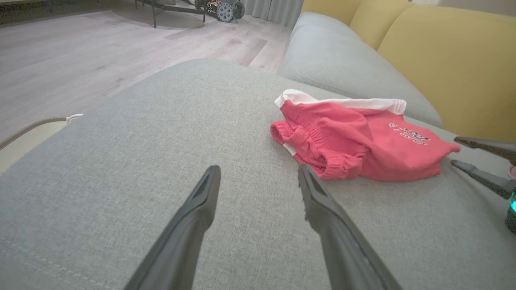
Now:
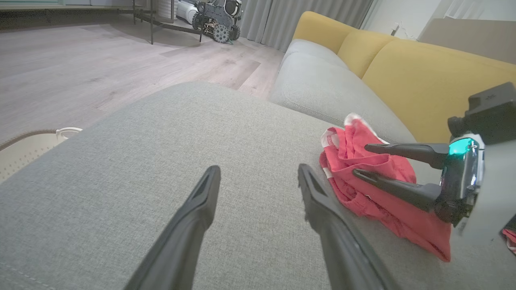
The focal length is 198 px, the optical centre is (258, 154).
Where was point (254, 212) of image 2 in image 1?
[267, 188]
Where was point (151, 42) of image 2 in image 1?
[154, 25]
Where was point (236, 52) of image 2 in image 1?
[241, 31]
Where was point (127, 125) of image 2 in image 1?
[131, 104]
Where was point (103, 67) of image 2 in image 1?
[108, 54]
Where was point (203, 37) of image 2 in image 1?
[206, 17]
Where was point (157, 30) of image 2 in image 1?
[160, 13]
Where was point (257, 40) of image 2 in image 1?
[263, 16]
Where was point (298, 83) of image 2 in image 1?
[309, 56]
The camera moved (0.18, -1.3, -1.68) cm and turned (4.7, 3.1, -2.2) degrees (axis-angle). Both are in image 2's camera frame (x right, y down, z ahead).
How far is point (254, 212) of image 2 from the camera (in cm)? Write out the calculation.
Same point in image 1: (267, 188)
Lens distortion: small
Corrected for the turn = (267, 188) rotated by (-4.7, -3.1, 2.2) degrees = (255, 205)
Disparity in y = 205 − 212 = -7 px, too small to triangulate
Depth ≈ 22.0 cm
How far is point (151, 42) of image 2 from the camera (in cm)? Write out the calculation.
Same point in image 1: (154, 25)
Lens distortion: small
Corrected for the turn = (154, 25) rotated by (-4.7, -3.1, 2.2) degrees = (150, 40)
Disparity in y = 40 − 42 = -2 px, too small to triangulate
Depth ≈ 168.4 cm
